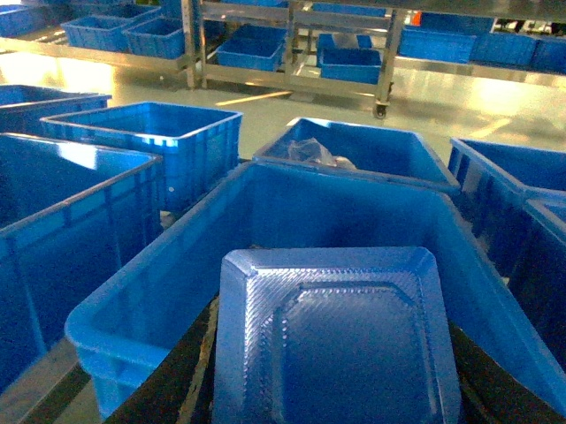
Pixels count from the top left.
(1) What is the distance between the camera and the surface at (x=489, y=374)? Report lengths in cm. Just the number.
Solution: 6.6
(2) Okay, the empty blue bin at (x=133, y=309) versus the surface at (x=168, y=167): which one's closer to the camera?
Solution: empty blue bin at (x=133, y=309)
(3) Need depth of the surface at (x=114, y=326) from the camera. Report lengths in cm. Just the number.
Solution: 26.2
(4) What's the distance between the empty blue bin at (x=133, y=309) and the surface at (x=384, y=332)? Report lengths in cm. Just the number.
Solution: 27.0
(5) How far back from the lens is the surface at (x=384, y=332)? Report lengths in cm. Just the number.
Solution: 6.5
(6) I'm trying to tell which is farther from the camera, the surface at (x=380, y=180) or the surface at (x=504, y=332).
Solution: surface at (x=380, y=180)
